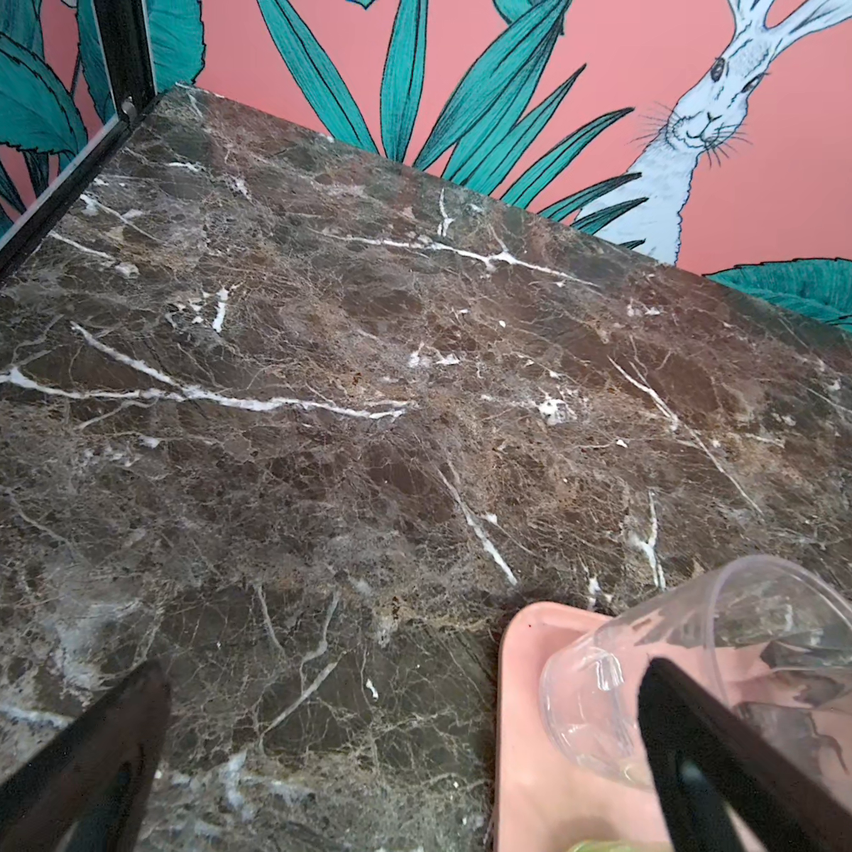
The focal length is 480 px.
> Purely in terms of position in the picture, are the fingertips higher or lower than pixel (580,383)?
lower
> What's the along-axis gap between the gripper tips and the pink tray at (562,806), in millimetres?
75 millimetres
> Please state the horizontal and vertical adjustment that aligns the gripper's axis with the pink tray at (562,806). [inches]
3.4 inches to the right, 7.8 inches down
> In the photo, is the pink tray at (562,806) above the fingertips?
no
